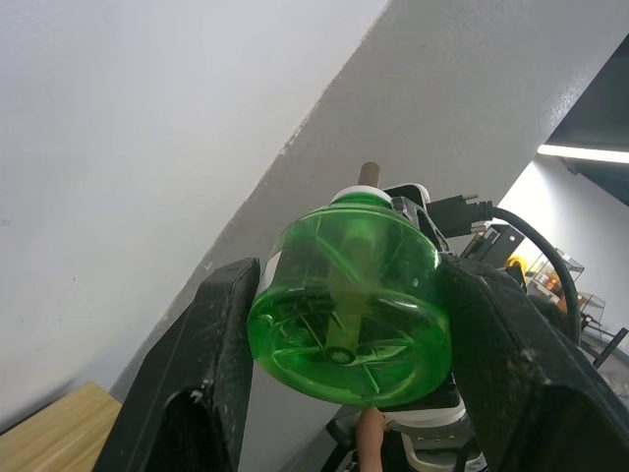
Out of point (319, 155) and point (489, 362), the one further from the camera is point (319, 155).
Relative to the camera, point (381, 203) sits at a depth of 12.1 cm.
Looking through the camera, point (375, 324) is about 7.9 cm away.
